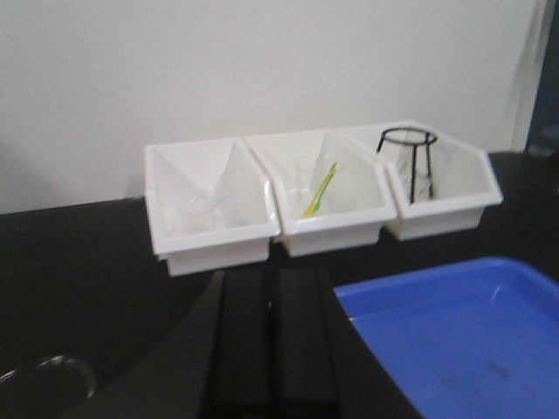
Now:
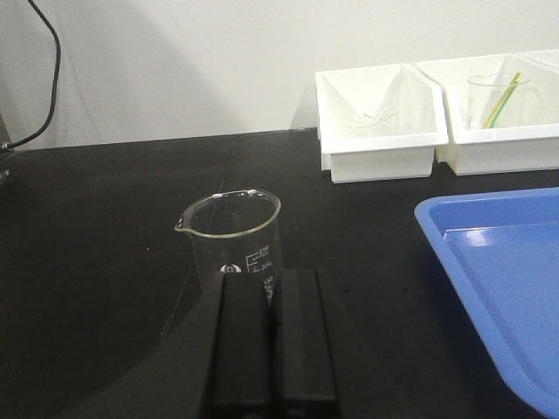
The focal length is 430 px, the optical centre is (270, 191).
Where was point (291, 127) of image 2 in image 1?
[126, 195]
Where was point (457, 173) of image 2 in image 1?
[291, 255]
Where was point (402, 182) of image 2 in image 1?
[240, 271]
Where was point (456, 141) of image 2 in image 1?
[286, 232]
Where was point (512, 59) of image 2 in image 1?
[330, 138]
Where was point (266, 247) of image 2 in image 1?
out of view
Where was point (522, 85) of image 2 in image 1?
[339, 171]
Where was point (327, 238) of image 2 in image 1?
hidden
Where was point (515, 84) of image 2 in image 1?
[333, 171]
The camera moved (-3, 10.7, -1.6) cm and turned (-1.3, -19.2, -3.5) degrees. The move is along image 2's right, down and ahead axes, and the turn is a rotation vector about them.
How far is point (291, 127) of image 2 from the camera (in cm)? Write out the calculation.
In image 1: (126, 195)
Lens distortion: small
Without the rotation = (126, 195) rotated by (1.3, 19.2, 3.5) degrees = (275, 181)
Shift in y = 181 − 127 = 54 px
Pixels from centre = 181 − 191 = -10 px
Depth = (focal length × move down − pixels from centre × move ahead) / shift = (430 × 10.7 − (-10) × (-1.6)) / 54 = (4601 − 16) / 54 = 4585 / 54 = 84.9 cm
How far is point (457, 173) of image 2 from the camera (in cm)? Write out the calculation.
In image 1: (291, 255)
Lens distortion: small
Without the rotation = (291, 255) rotated by (1.3, 19.2, 3.5) degrees = (439, 255)
Shift in y = 255 − 173 = 82 px
Pixels from centre = 255 − 191 = 64 px
Depth = (focal length × move down − pixels from centre × move ahead) / shift = (430 × 10.7 − 64 × (-1.6)) / 82 = (4601 − (-102.4)) / 82 = 4703.4 / 82 = 57.4 cm
